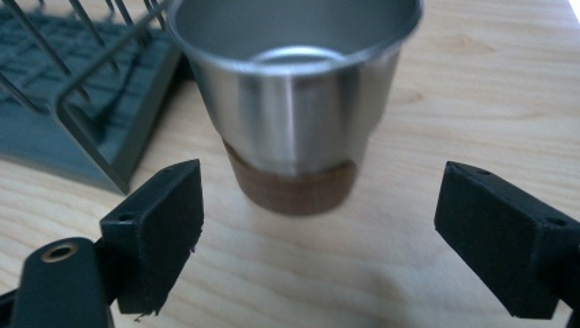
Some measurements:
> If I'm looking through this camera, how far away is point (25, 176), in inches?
6.4
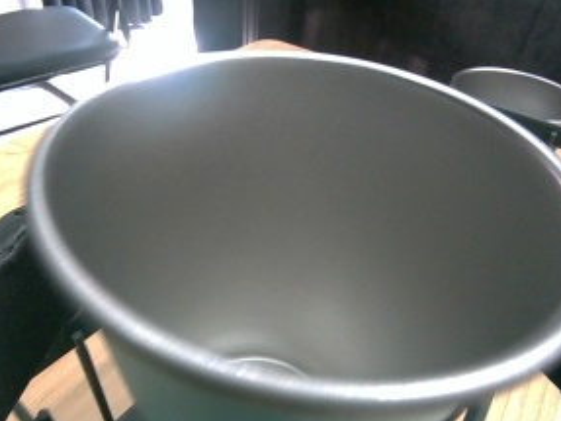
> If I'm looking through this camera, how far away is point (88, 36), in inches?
37.8
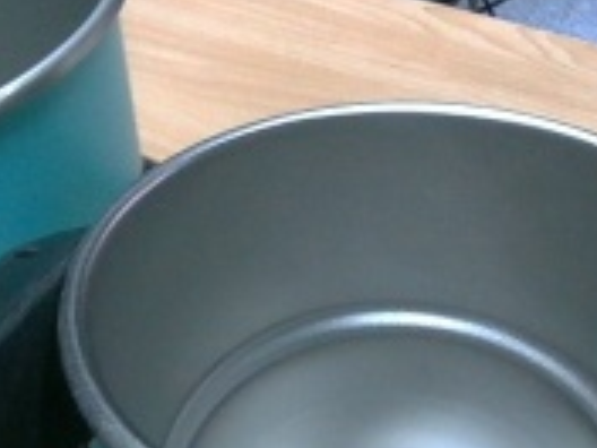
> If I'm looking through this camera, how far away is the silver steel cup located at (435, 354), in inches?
5.0
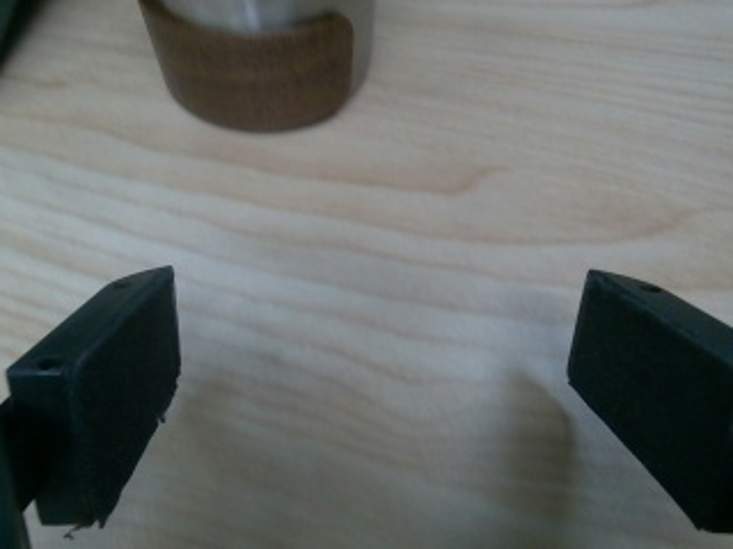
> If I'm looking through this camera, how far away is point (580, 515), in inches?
3.9
